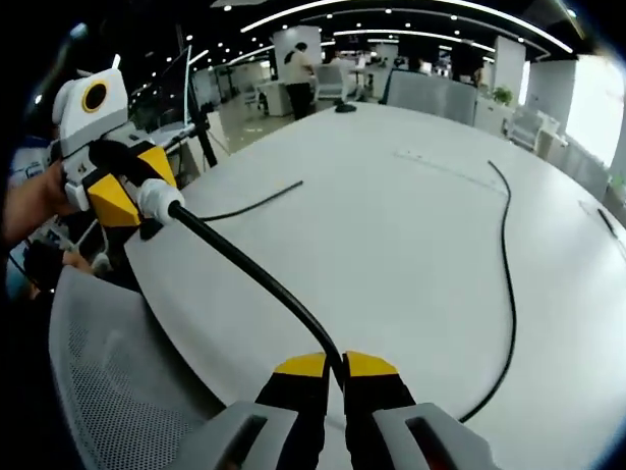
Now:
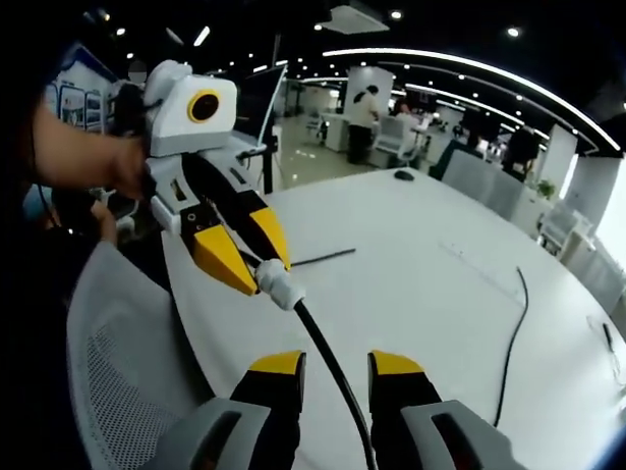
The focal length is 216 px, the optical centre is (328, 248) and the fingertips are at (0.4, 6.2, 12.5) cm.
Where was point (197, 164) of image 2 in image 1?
[99, 144]
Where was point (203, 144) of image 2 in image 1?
[103, 127]
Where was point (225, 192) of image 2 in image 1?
[121, 148]
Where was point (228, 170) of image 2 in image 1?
[127, 137]
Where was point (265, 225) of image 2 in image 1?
[151, 160]
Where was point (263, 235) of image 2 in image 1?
[148, 167]
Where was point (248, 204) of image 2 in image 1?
[138, 150]
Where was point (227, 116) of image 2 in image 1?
[118, 96]
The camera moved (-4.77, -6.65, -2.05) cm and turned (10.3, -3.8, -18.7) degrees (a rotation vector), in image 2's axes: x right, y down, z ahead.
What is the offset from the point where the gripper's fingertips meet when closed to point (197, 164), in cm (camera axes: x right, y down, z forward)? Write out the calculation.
In image 1: (99, 144)
Lens distortion: too large to triangulate
Depth by eye ≈ 14.1 cm
Right of the camera ≈ -10.5 cm
Down from the camera ≈ -6.7 cm
From the fingertips = (right, down, depth) - fingertips = (-10.5, -6.7, 14.1) - (0.4, 6.2, 12.5) = (-10.9, -12.9, 1.6) cm
Between the fingers? no
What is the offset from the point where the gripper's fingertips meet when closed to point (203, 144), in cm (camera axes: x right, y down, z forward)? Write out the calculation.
In image 1: (103, 127)
Lens distortion: too large to triangulate
Depth by eye ≈ 13.6 cm
Right of the camera ≈ -10.0 cm
Down from the camera ≈ -8.3 cm
From the fingertips = (right, down, depth) - fingertips = (-10.0, -8.3, 13.6) - (0.4, 6.2, 12.5) = (-10.4, -14.5, 1.1) cm
Between the fingers? no
